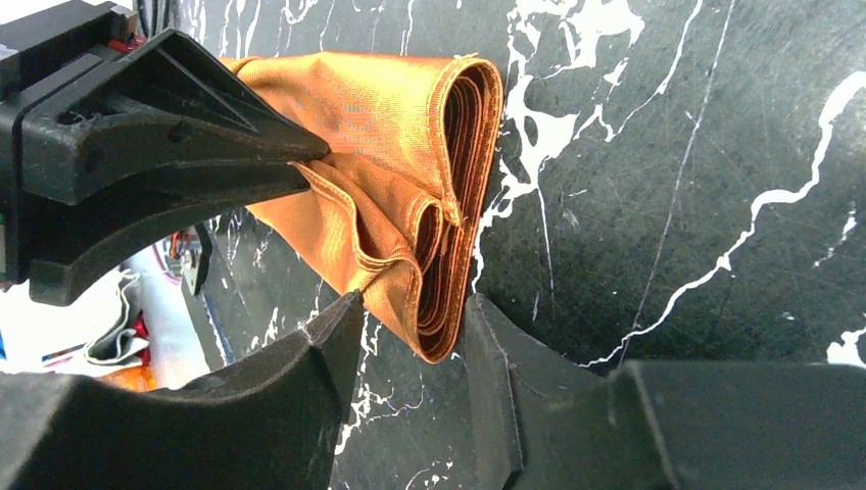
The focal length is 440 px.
> From the camera, how far is the cloth at (x=404, y=112)?
149 mm
> Gripper pointing at the cloth at (x=404, y=112) with under 18 mm of offset from its axis?
no
